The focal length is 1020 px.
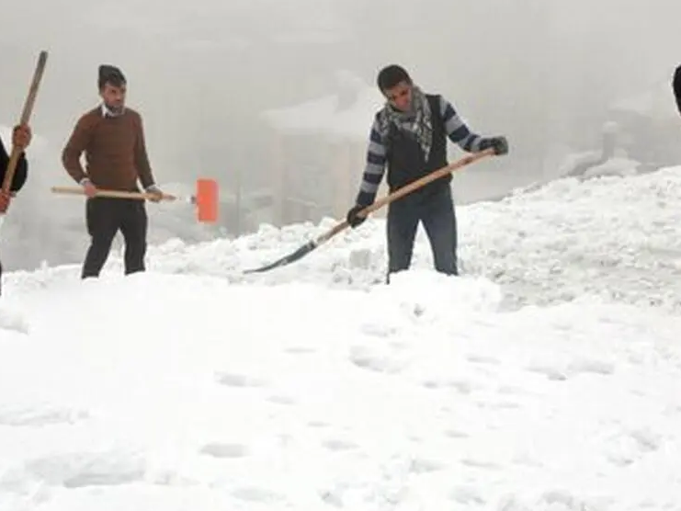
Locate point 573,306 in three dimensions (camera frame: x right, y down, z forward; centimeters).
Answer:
(129, 28, 560)

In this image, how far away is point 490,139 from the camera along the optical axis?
6945mm

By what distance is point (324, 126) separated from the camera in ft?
117

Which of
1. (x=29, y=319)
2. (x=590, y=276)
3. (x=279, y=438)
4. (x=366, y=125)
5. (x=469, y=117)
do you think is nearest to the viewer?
(x=279, y=438)

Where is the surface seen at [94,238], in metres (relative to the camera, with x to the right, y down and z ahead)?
(-1.90, -0.13, 8.01)

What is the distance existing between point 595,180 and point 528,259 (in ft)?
14.4

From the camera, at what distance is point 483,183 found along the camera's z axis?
3911 cm

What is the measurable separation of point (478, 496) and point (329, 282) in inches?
249

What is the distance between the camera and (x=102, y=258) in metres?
8.06

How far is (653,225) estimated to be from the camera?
36.3 ft

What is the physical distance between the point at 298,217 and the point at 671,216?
80.0ft

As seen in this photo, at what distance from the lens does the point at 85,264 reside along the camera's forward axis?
8.16 metres

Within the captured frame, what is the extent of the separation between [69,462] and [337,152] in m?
31.5

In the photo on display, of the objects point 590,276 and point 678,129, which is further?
point 678,129

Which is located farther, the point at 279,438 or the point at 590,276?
the point at 590,276

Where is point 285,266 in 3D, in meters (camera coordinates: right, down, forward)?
(-0.54, 0.11, 10.03)

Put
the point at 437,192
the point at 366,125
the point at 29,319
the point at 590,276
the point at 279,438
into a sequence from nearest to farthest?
the point at 279,438 → the point at 29,319 → the point at 437,192 → the point at 590,276 → the point at 366,125

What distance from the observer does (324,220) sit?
13.7 m

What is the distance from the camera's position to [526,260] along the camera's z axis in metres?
9.93

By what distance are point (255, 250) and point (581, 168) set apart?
28816 mm

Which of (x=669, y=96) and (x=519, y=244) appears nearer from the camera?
(x=519, y=244)

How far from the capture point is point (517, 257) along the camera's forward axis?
10.0 m

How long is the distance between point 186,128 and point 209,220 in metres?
35.1
